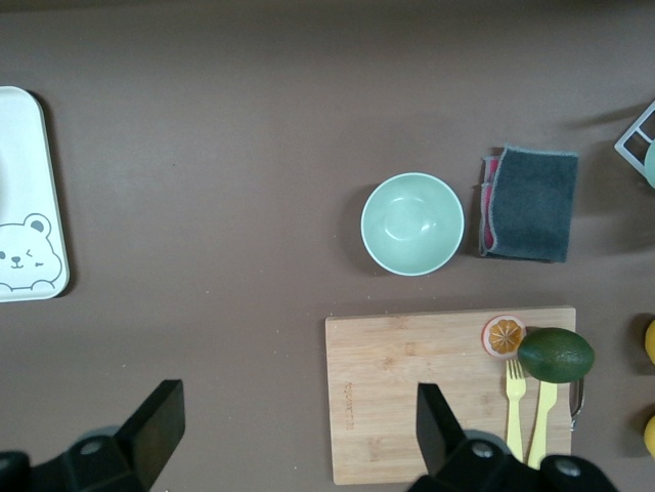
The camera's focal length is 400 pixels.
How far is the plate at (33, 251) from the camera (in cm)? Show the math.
Real size ≈ 25.6 cm
Opposite edges: (34, 98), (34, 299)
Size in the image = 299 − 98 = 201 px
Depth = focal length × real size / size in the image = 400 × 25.6 / 201 = 50.9 cm
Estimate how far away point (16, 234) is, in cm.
51.0
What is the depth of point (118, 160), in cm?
50.1
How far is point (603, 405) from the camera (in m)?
0.544
